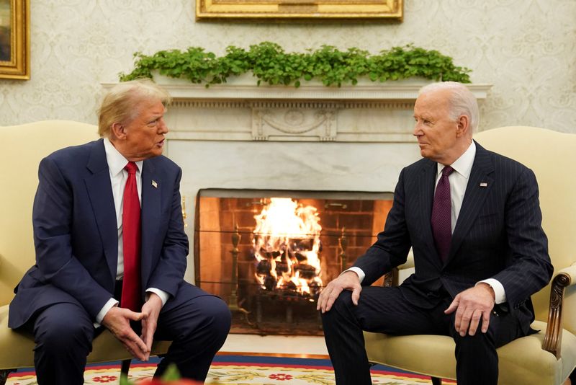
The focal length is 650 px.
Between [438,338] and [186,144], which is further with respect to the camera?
[186,144]

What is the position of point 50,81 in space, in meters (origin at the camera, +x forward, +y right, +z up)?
(4.78, -1.75, 0.82)

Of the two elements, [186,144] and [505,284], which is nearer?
[505,284]

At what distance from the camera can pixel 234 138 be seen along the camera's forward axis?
457cm

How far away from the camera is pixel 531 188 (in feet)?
7.66

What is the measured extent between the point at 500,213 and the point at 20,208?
1.97 metres

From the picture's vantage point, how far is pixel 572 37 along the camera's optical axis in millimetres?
4457

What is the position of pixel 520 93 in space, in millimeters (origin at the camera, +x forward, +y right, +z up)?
(4531, 1632, 694)

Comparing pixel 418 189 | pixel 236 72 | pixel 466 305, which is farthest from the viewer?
pixel 236 72

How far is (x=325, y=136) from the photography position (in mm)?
4484

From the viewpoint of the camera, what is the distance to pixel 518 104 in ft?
14.9

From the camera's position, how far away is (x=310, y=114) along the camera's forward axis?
4.48 meters

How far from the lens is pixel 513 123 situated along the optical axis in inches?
179

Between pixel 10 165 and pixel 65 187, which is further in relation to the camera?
pixel 10 165

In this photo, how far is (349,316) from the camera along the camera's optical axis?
2.33 metres

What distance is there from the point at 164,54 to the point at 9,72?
1.24m

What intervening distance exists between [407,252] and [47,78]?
3288 mm

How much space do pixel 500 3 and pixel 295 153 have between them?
1761 millimetres

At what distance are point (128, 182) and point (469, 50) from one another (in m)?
2.98

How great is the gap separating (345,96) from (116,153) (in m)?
2.15

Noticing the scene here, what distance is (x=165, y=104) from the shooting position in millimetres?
2578

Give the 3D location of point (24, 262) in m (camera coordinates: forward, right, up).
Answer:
(2.73, -1.12, -0.29)

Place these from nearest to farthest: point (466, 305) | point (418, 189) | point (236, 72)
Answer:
1. point (466, 305)
2. point (418, 189)
3. point (236, 72)
